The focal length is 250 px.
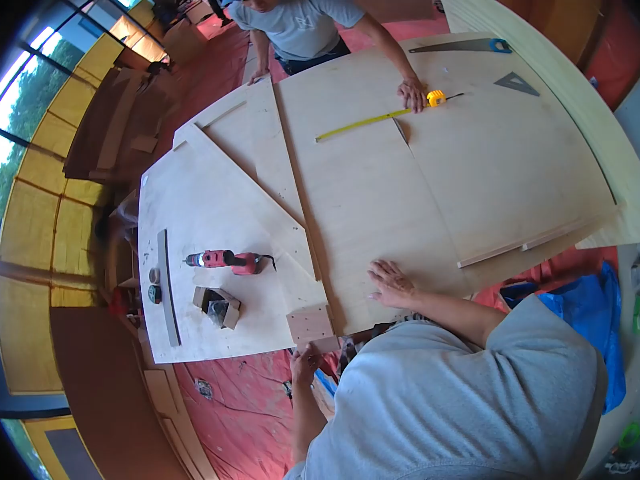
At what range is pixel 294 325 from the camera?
775 mm

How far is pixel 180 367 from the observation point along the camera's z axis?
1.795 metres

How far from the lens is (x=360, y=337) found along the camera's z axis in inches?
31.53

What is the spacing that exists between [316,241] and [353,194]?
0.207 meters

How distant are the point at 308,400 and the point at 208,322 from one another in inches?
22.85

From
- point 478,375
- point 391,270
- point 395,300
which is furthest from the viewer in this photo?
point 391,270

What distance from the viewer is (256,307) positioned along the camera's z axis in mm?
871

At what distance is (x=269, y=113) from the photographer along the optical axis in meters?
1.008

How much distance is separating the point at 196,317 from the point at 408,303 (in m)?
0.894

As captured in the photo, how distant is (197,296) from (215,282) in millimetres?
110

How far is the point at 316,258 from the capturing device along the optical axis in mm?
835

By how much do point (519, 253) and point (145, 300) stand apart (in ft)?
5.541

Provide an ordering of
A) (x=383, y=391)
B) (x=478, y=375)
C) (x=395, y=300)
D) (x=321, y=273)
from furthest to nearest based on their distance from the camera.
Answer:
1. (x=321, y=273)
2. (x=395, y=300)
3. (x=383, y=391)
4. (x=478, y=375)

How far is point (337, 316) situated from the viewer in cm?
77.4

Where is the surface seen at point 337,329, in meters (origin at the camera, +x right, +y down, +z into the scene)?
(0.053, 0.291, 0.766)

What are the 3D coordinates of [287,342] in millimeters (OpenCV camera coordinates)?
(-114, 353, 795)

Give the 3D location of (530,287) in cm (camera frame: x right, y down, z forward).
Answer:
(127.9, 28.1, 107.6)

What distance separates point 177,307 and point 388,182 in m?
1.085

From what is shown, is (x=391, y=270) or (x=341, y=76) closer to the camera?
(x=391, y=270)

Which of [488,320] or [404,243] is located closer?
[488,320]

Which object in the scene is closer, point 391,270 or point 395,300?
point 395,300

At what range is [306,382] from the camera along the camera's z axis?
0.643 metres

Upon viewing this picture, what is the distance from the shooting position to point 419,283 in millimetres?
706
